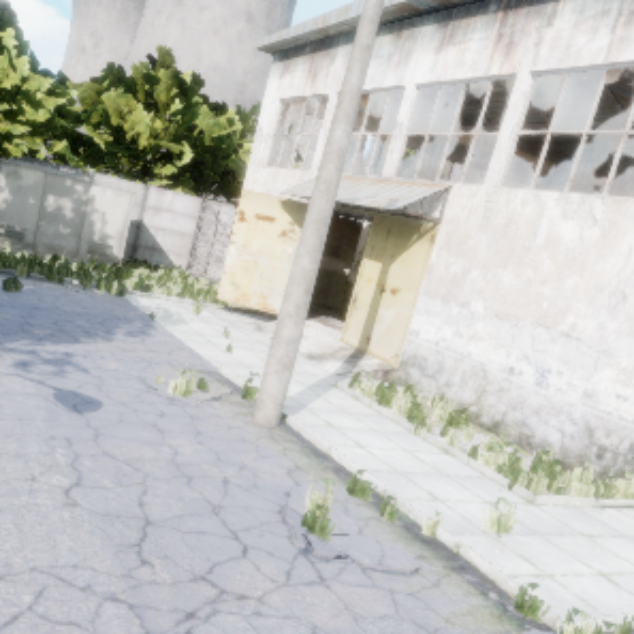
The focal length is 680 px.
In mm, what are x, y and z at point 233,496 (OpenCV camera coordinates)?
(-1094, 2291, 8497)

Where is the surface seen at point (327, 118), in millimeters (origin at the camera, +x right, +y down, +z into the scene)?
(156, -6642, 23911)

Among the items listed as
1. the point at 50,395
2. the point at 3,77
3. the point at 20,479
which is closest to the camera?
the point at 20,479

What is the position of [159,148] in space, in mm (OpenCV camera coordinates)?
(-7527, -7805, 31567)

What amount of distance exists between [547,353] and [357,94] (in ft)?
23.5

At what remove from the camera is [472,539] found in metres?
9.43

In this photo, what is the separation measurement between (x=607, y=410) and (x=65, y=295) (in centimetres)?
1404

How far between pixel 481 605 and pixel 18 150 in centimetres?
2225

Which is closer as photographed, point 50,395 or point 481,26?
point 50,395

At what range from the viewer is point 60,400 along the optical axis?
10.2m

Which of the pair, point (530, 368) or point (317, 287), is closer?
point (530, 368)

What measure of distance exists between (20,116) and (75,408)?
16241mm

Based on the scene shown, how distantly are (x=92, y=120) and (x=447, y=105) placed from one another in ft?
51.1

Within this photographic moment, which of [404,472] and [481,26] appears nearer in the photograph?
[404,472]

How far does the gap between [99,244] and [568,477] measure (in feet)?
63.7

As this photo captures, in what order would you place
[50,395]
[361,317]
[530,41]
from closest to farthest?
[50,395], [530,41], [361,317]

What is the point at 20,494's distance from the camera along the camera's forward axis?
271 inches

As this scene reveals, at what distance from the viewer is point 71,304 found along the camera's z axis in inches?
715

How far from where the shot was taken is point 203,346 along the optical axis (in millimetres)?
17183

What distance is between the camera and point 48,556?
5.90 metres

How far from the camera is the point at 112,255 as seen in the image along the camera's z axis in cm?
2695

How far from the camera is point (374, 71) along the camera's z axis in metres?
22.1

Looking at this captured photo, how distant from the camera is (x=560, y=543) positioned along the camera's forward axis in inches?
403
